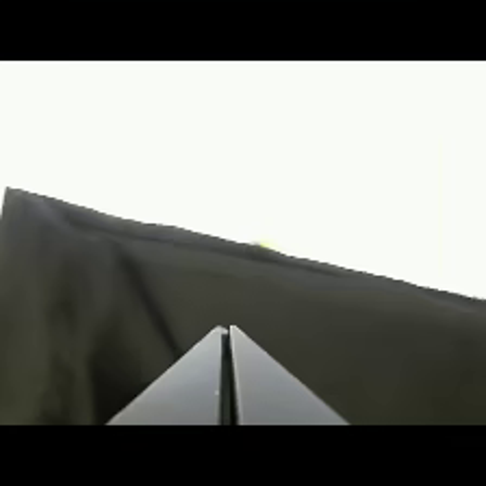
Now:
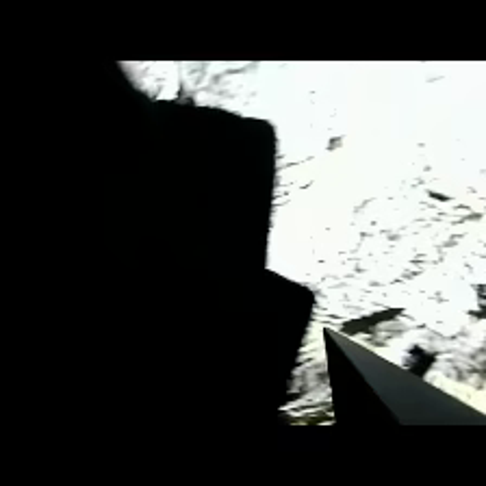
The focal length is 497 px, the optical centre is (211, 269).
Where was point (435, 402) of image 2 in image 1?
on the gripper
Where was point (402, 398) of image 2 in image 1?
on the gripper
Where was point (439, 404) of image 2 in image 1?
on the gripper
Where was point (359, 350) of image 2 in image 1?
on the gripper
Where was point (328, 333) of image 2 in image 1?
on the gripper
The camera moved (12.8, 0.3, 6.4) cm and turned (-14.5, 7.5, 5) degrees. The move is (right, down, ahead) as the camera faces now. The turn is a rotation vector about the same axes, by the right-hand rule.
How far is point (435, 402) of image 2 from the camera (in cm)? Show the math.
In image 1: it moves with the camera, so can't triangulate
Estimated depth ≈ 10.3 cm
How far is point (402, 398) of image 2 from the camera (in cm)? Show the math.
In image 1: it moves with the camera, so can't triangulate
Estimated depth ≈ 10.6 cm
